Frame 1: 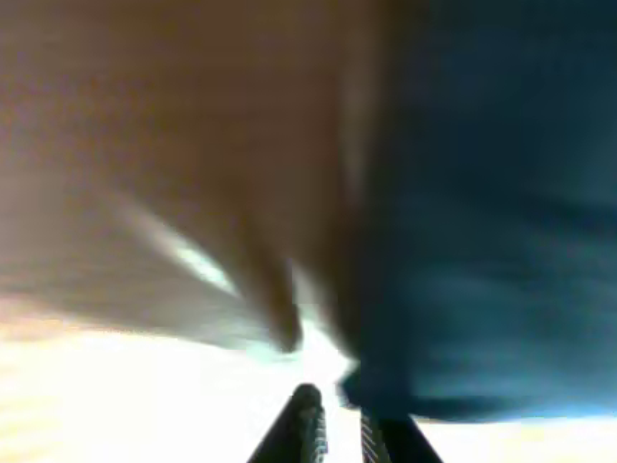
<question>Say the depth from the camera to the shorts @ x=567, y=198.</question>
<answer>It's about 9.0 centimetres away.</answer>
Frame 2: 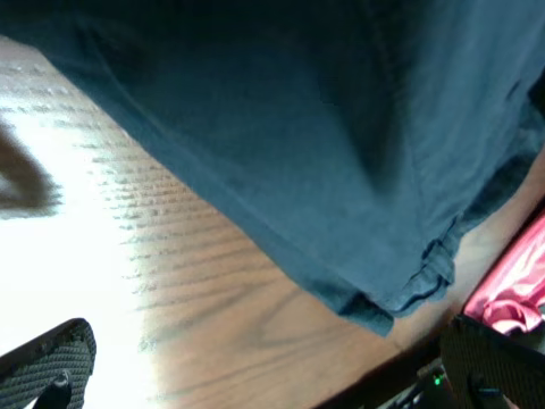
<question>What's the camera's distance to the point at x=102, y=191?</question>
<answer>It's 10.9 centimetres away.</answer>
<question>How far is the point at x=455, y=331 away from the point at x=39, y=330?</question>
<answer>roughly 12.9 centimetres</answer>
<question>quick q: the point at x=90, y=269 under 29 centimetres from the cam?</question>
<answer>Yep.</answer>
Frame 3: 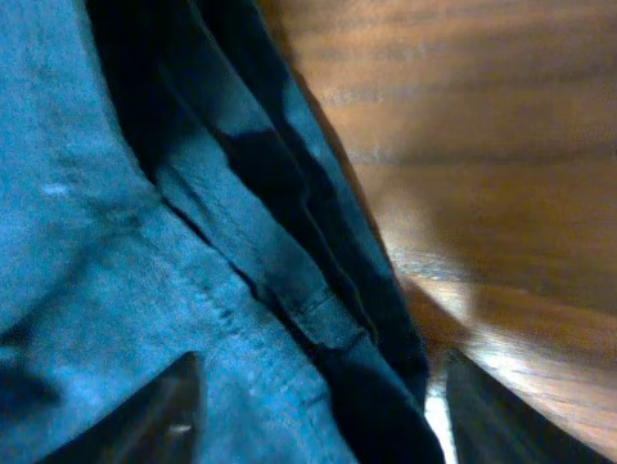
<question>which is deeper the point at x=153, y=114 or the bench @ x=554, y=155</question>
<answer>Probably the point at x=153, y=114.</answer>
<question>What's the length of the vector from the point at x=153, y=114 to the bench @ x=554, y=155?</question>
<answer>Close to 10.6 centimetres.</answer>
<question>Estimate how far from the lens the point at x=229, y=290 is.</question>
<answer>The point at x=229, y=290 sits about 11.9 centimetres away.</answer>
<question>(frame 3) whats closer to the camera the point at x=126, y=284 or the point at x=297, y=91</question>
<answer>The point at x=297, y=91 is nearer.</answer>
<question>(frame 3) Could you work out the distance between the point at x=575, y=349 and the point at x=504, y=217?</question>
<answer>roughly 3.6 centimetres</answer>
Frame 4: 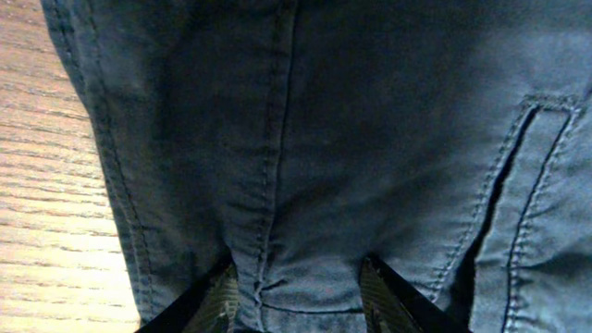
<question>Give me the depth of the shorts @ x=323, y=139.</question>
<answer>I'd say 8.4 centimetres.</answer>
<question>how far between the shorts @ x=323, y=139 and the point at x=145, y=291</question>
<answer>Estimated: 7.3 centimetres.</answer>
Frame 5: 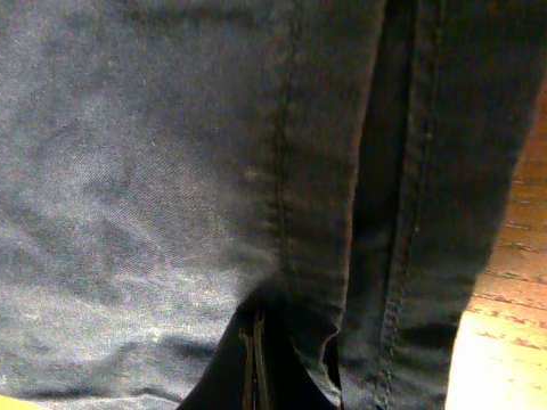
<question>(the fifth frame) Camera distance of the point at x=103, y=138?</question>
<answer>I'd estimate 8.3 centimetres.</answer>
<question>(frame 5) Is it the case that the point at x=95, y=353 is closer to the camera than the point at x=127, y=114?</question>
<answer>Nope.</answer>
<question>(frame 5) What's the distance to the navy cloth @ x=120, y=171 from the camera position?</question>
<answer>It's 8.5 centimetres away.</answer>
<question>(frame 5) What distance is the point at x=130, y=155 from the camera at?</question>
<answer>Looks like 8.2 centimetres.</answer>
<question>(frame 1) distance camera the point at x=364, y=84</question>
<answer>Depth: 7.0 centimetres.</answer>
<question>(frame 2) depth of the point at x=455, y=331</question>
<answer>Its depth is about 9.0 centimetres.</answer>
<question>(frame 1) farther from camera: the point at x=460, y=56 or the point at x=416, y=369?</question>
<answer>The point at x=416, y=369 is the more distant one.</answer>
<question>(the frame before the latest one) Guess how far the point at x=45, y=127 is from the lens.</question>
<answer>Roughly 7.4 centimetres.</answer>
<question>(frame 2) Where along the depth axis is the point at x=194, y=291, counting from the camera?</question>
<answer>15.8 centimetres from the camera.</answer>
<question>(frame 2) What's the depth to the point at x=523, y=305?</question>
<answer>Maybe 52.4 centimetres.</answer>
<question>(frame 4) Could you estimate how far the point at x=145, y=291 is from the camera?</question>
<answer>Close to 9.4 centimetres.</answer>
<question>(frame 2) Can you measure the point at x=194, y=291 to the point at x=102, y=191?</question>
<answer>Straight line: 6.6 centimetres.</answer>
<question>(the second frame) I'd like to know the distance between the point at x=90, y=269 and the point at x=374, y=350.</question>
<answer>Somewhere around 30.5 centimetres.</answer>
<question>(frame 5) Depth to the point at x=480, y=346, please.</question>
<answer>The depth is 7.4 centimetres.</answer>
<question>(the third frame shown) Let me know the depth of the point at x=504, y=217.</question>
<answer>About 9.9 centimetres.</answer>
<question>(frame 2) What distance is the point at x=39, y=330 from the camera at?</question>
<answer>Somewhere near 12.3 centimetres.</answer>
